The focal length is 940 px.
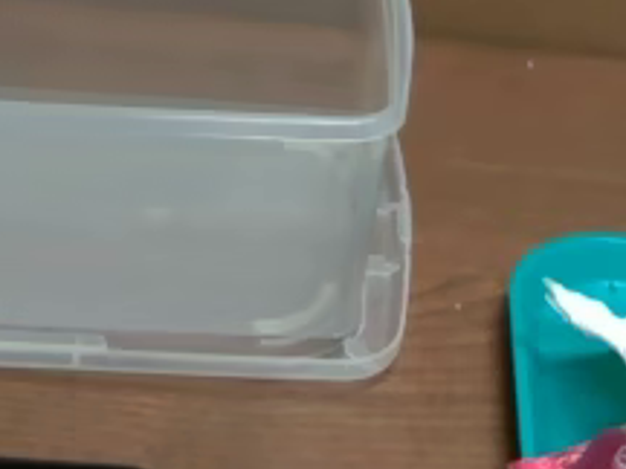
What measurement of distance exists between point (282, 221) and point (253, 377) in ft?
0.210

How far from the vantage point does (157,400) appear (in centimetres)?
33.6

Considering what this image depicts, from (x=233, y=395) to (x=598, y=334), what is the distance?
5.15 inches

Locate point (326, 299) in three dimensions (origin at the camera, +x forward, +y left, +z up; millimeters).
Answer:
(341, -6, -23)

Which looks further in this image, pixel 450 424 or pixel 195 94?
pixel 195 94

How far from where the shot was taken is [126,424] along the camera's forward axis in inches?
12.87

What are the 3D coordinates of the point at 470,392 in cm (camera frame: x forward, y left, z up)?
(34.0, -5.8, -5.7)

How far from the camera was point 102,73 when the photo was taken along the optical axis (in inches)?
18.84

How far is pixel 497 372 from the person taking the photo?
0.349m

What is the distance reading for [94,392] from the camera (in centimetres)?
33.8

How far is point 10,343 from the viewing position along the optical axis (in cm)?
35.1

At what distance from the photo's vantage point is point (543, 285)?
0.377 m

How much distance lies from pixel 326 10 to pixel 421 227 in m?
0.110

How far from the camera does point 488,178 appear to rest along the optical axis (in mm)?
466

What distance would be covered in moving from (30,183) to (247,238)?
72 mm

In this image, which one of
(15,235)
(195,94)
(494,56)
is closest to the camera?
(15,235)

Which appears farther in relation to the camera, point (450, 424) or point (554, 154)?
point (554, 154)

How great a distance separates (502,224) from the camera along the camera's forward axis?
431 millimetres

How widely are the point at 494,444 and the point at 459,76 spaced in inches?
11.59

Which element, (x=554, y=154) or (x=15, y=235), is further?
(x=554, y=154)

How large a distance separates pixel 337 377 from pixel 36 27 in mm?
244

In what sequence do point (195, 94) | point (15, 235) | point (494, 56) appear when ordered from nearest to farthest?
point (15, 235)
point (195, 94)
point (494, 56)

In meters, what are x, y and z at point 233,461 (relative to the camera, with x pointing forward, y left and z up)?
(0.314, 0.025, -0.073)
